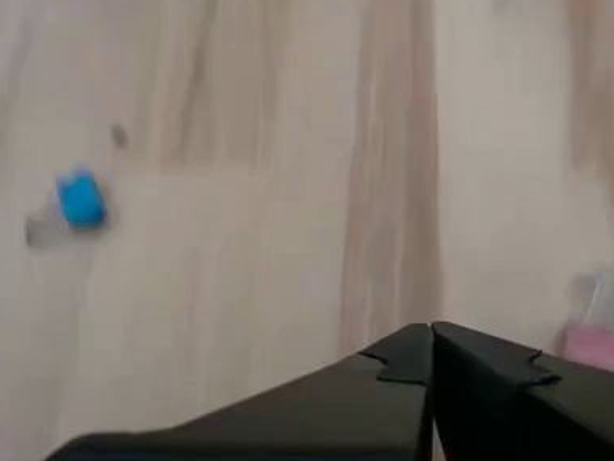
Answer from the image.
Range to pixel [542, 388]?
That's 6 cm.

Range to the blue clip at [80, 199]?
That's 16 cm.

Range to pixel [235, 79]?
That's 17 cm.

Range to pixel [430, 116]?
That's 15 cm.

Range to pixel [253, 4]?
That's 18 cm.

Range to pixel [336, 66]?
That's 16 cm.

